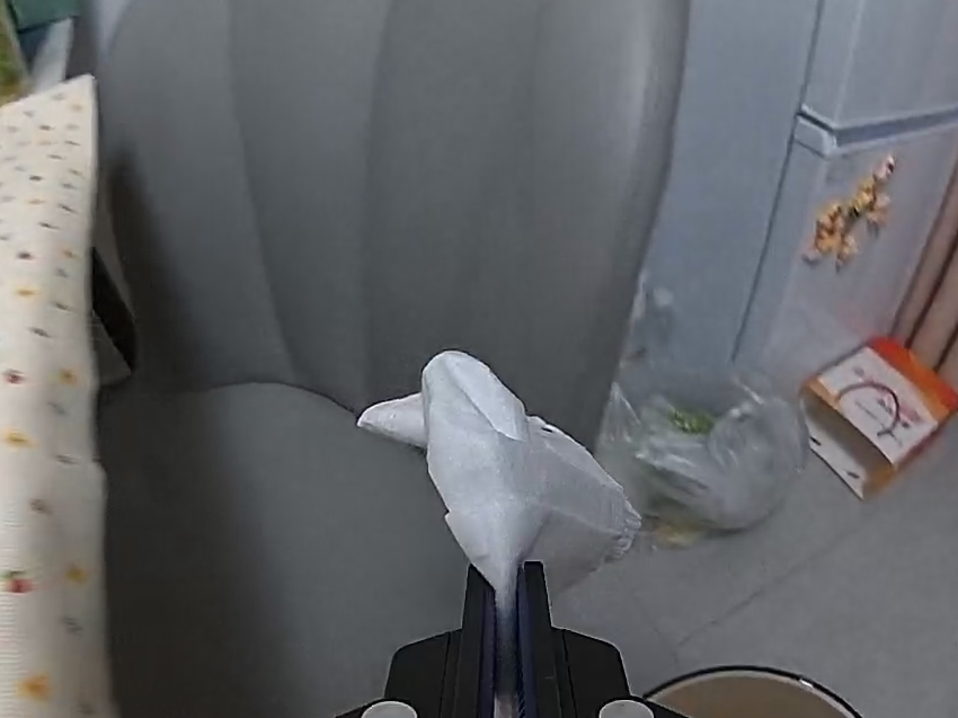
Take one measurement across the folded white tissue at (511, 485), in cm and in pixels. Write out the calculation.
Physical span ≈ 5.2 cm
Endpoints: (422, 369), (583, 577)
Span in pixels = √((583 − 422)² + (577 − 369)²) = 263 px
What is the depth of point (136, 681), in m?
0.41
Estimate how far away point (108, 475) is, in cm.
53.1
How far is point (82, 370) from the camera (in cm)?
24.0
